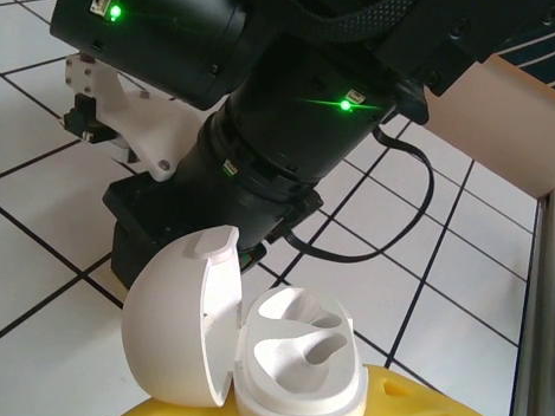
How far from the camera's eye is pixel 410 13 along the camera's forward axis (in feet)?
0.447

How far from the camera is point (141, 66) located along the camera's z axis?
15.7 cm

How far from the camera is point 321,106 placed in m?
0.173

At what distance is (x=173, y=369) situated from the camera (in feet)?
0.212

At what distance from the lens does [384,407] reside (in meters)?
0.071

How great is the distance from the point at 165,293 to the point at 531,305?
47.3cm

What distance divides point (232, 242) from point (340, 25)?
9.0cm

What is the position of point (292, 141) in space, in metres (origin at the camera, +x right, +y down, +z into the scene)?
(0.006, -0.026, 0.184)

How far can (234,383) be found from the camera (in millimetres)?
70

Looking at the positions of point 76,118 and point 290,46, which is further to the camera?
point 76,118

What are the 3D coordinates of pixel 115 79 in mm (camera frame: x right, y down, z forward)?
(-83, -65, 241)

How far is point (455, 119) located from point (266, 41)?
23.55 inches

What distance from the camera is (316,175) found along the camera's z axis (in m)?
0.199

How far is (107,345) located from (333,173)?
0.957 ft

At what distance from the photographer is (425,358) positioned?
35.2 cm

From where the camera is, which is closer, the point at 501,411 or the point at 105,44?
the point at 105,44
